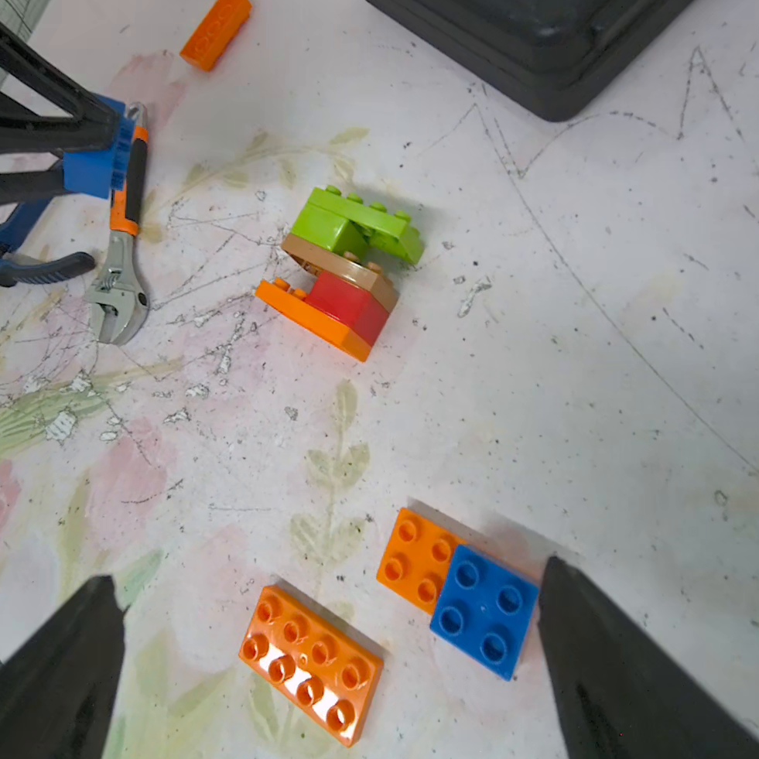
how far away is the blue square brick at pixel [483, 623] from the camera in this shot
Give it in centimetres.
Approximately 19.2 centimetres.
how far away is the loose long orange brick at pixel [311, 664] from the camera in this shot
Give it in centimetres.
Approximately 23.2 centimetres.
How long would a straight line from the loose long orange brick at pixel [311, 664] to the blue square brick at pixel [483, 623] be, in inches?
Approximately 3.4 inches.
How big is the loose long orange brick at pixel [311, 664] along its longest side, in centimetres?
Approximately 6.4 centimetres.
